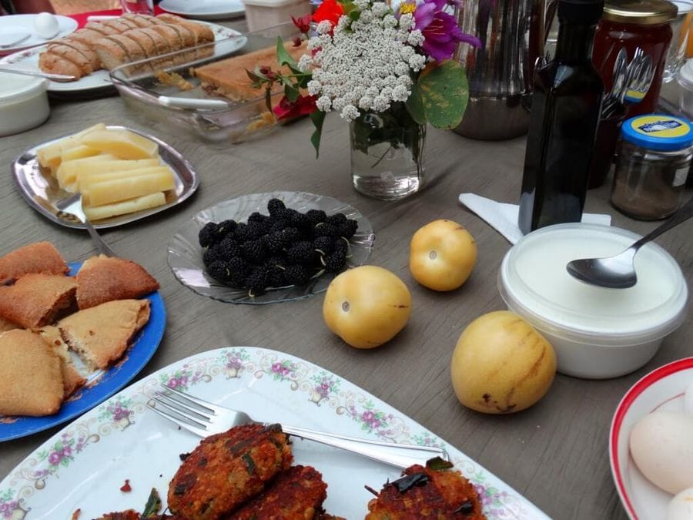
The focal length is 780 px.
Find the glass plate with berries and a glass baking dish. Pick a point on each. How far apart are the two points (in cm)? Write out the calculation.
Glass plate with berries: pixel (269, 247), depth ~ 62.1 cm
Glass baking dish: pixel (189, 95), depth ~ 92.5 cm
Difference in the image plane ~ 22.3 cm
Depth difference = 92.5 - 62.1 = 30.4 cm
Distance = sqrt(difference in the image plane**2 + depth difference**2) = sqrt(22.3**2 + 30.4**2) = 37.7 cm
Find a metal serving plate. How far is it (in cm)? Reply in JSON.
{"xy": [52, 193], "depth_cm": 76.5}
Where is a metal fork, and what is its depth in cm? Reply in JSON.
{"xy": [230, 417], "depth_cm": 51.2}
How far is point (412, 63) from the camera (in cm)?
62.4
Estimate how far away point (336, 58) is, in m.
0.64
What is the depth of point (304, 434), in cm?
49.5
